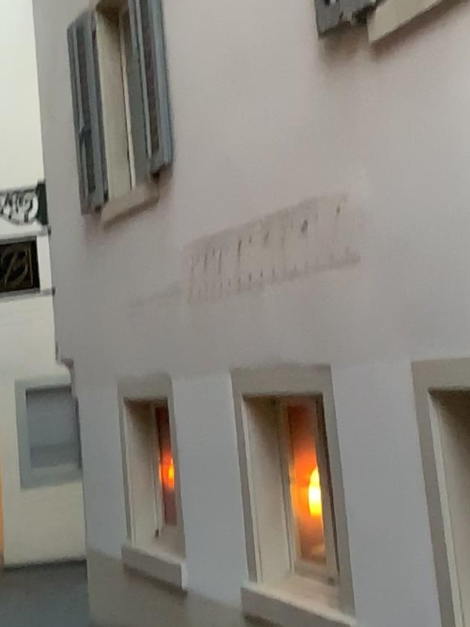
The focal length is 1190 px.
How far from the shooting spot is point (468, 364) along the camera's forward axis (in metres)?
4.56

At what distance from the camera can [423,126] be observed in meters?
4.62

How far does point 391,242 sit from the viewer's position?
16.0 ft

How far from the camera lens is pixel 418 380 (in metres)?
4.88
